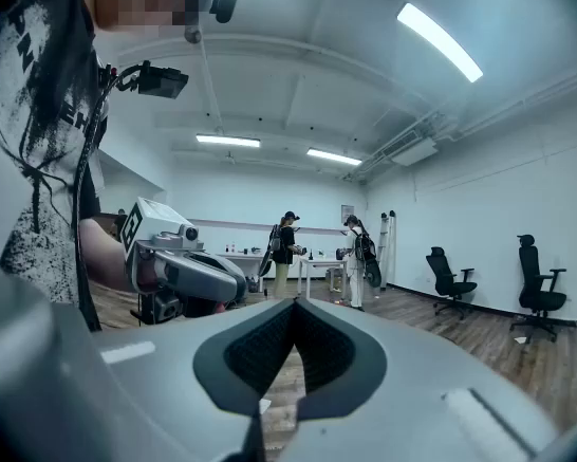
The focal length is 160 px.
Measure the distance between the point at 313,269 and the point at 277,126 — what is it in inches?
144.94

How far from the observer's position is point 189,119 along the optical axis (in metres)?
2.576

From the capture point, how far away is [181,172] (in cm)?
363.8

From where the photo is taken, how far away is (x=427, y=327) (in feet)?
4.879

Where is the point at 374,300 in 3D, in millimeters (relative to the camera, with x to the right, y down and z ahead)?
(1628, 1359, 2711)

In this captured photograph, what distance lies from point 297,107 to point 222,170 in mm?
2448

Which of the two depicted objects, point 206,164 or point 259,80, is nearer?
point 259,80

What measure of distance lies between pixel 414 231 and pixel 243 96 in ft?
14.110

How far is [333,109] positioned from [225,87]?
1.896 m

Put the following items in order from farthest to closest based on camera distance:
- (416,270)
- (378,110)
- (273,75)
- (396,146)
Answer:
1. (416,270)
2. (396,146)
3. (378,110)
4. (273,75)

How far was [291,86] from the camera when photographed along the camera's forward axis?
77.45 inches

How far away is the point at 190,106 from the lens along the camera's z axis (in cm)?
225.6

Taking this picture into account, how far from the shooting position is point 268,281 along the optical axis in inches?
157.39

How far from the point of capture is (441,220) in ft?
7.545

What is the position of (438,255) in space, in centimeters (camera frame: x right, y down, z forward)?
(264.9, 47.4, 218.8)

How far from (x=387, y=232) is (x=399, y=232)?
31.4cm

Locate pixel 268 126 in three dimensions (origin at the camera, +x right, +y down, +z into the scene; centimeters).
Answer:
(-42.5, -214.4, 291.4)

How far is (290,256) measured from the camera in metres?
2.557

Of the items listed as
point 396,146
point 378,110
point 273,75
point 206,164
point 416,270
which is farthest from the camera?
point 206,164

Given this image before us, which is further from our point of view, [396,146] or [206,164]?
[206,164]

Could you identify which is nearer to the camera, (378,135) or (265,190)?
(378,135)

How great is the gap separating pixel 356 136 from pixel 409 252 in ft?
9.345

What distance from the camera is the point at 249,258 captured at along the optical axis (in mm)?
3288
